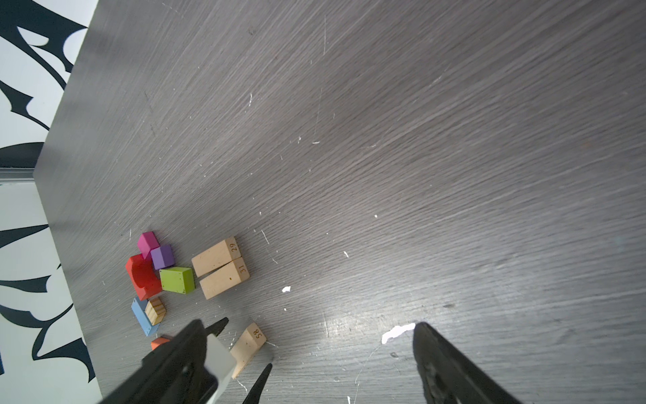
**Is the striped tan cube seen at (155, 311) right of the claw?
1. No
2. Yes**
1

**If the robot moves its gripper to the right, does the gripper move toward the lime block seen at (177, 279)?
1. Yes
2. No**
2

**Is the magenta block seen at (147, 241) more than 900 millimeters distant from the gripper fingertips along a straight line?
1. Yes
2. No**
2

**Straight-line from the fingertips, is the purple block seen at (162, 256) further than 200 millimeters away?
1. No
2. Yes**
2

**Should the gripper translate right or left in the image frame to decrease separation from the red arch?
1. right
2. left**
2

